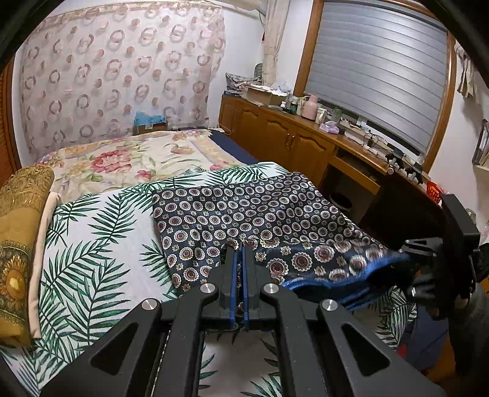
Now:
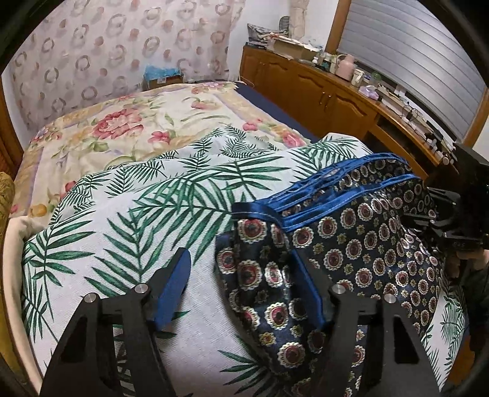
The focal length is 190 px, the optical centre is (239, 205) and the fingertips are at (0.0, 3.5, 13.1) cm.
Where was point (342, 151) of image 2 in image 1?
[252, 171]
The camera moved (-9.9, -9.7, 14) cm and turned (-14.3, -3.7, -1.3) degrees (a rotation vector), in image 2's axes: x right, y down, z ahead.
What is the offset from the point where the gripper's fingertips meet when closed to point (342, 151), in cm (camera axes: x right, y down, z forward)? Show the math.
In image 1: (252, 171)
Lens distortion: too large to triangulate
Depth ~ 24.8 cm
Right of the camera ~ 15.7 cm
Down from the camera ~ -8.3 cm
Offset = (right, down, depth) - fingertips = (15.7, -8.3, 24.8) - (0.0, 3.5, 13.1) = (15.7, -11.8, 11.7) cm
Would closing now pinch that exact spot? no
